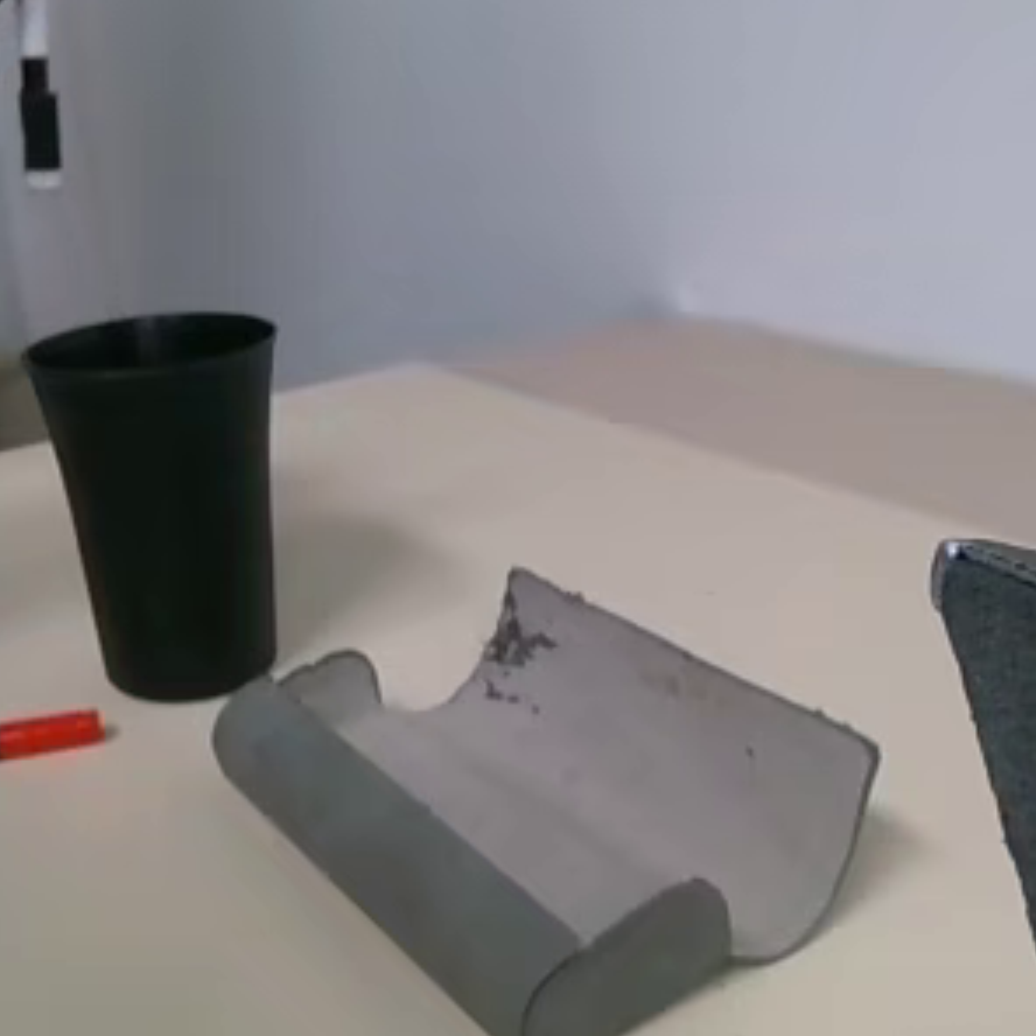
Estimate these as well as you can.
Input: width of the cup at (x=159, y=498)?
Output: 2.6in.
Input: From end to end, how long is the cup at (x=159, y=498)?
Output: 5.0in.
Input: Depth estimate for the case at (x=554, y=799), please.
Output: 14.9in.
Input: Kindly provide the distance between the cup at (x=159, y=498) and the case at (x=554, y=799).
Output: 5.8in.
